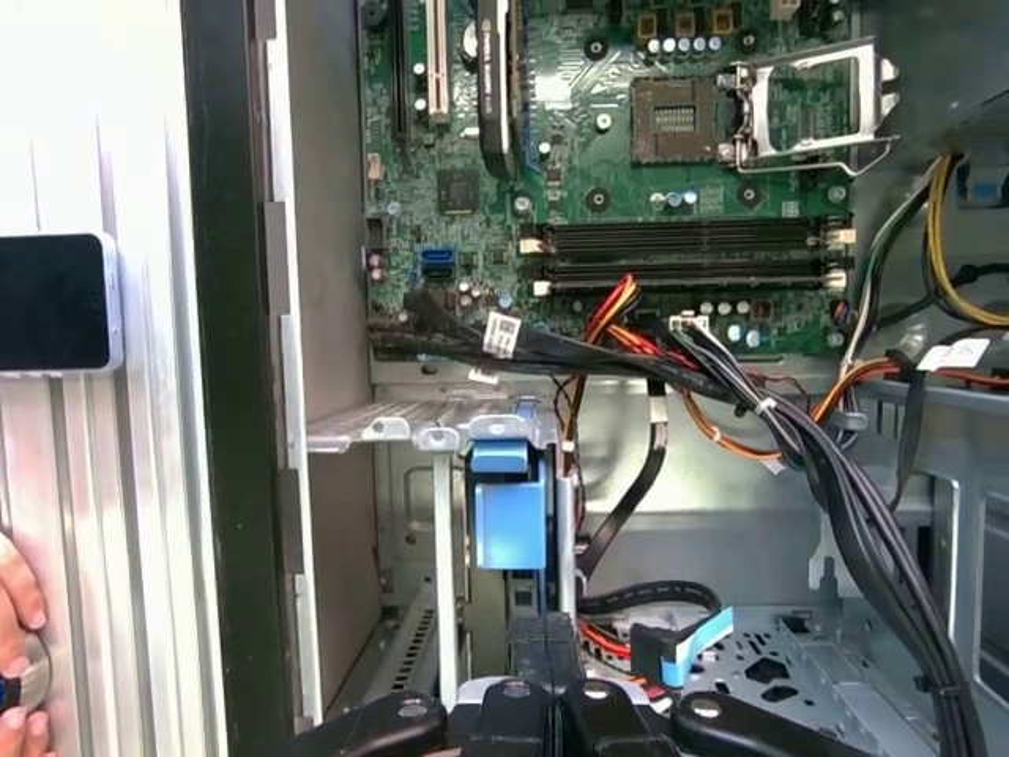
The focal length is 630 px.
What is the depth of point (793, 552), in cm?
34.3
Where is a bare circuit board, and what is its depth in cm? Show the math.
Pixel: (544, 134)
Endpoints: (366, 178), (847, 178)
Apparent span = 847 - 366 = 481 px
Actual span ≈ 24.1 cm
Depth = focal length * actual span / apparent span = 630 * 24.1 / 481 = 31.6 cm
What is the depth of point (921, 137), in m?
0.265
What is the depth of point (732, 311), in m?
0.315
